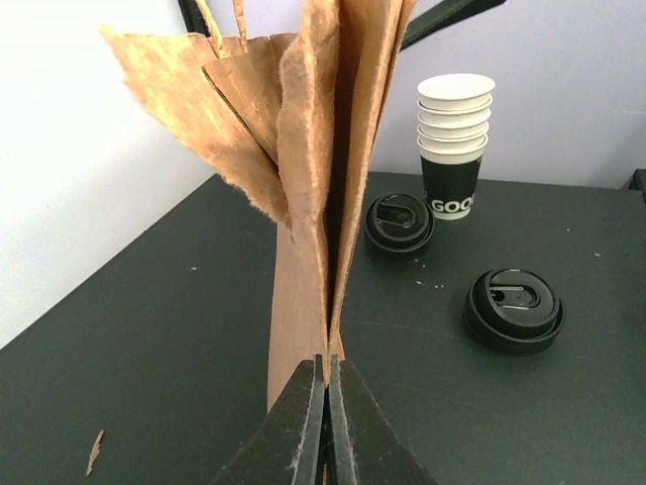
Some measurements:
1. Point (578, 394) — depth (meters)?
Roughly 0.336 m.
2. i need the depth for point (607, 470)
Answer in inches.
Depth: 11.4 in.
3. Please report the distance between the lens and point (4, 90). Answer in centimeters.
I'd estimate 47.9 cm.
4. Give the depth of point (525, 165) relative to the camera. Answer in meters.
0.652 m or so.
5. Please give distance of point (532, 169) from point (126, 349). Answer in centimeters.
Best guess: 65.5 cm.
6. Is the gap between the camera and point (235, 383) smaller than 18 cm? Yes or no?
no
